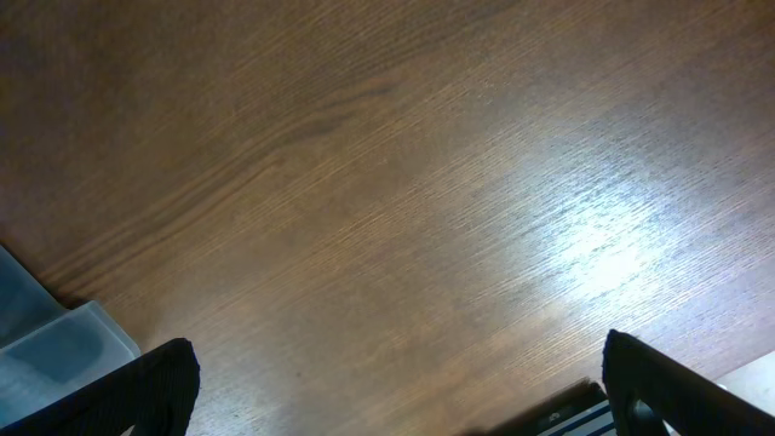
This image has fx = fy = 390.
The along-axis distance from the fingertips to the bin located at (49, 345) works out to 14.5 cm.
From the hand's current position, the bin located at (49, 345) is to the left.
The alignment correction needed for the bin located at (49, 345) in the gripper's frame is 24.5 cm to the left and 13.2 cm down.
